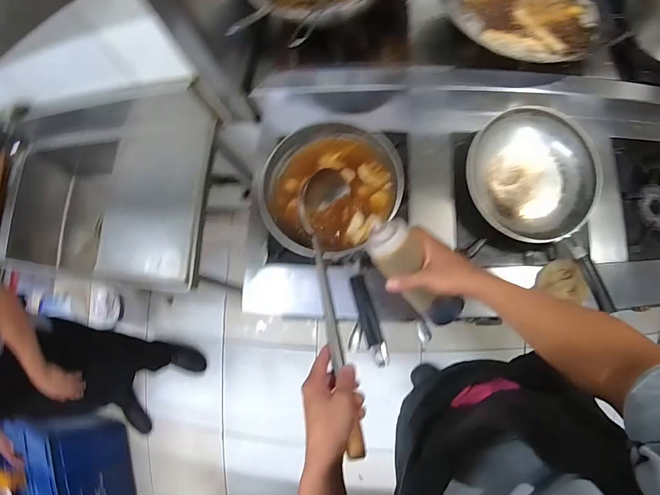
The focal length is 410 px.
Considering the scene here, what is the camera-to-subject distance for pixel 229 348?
156.8 centimetres

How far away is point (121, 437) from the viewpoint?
1.445m

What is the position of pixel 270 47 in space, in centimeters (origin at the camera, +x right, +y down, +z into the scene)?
(-15.0, -44.8, 85.6)

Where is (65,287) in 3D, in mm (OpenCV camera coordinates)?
(-1283, 224, 1680)

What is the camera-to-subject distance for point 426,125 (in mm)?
953

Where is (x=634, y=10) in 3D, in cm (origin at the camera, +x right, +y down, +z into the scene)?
(68.8, -53.8, 63.2)

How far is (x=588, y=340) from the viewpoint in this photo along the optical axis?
389mm

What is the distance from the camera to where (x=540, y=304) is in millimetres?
455

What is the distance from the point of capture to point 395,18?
0.816m

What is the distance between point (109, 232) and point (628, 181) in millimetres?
1213

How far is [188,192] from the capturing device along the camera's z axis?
2.732 ft

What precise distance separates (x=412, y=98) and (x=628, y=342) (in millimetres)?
757

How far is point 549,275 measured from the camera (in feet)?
2.412

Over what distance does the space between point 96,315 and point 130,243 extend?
0.914m

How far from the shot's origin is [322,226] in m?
0.814

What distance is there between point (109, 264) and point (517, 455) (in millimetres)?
917

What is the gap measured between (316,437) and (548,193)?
2.198 ft
